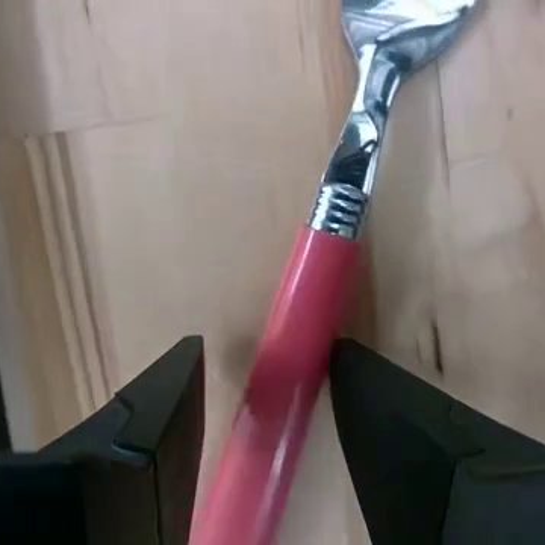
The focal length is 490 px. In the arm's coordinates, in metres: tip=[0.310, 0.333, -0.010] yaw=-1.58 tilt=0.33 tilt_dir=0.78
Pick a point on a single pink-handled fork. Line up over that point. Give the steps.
Single pink-handled fork: pixel (305, 326)
Going straight down, the gripper lands at: (280, 362)
Error right in the image ≈ 0.007 m
Error up in the image ≈ 0.012 m
Image right, in the arm's axes = (cos(yaw), sin(yaw)) = (cos(-1.58), sin(-1.58)) = (-0.009, -1.000)
Image up, in the arm's axes = (-sin(yaw), cos(yaw)) = (1.000, -0.009)
Move = error right × image right + error up × image up = 0.007 × (-0.009, -1.000) + 0.012 × (1.000, -0.009) = (0.012, -0.007) m
Target = tip + move = (0.310, 0.333) + (0.012, -0.007) = (0.322, 0.326) m
Distance to move = √(0.012² + (-0.007)²) = 0.014 m
Already lined up (within 0.02 m)? 0.014 < 0.02, so yes
